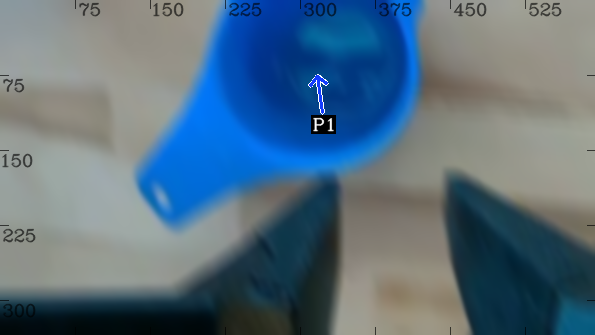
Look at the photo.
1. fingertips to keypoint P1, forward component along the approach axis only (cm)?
Still 11.0 cm.
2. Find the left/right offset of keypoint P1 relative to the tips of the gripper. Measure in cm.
Best guess: 2.7 cm to the left.
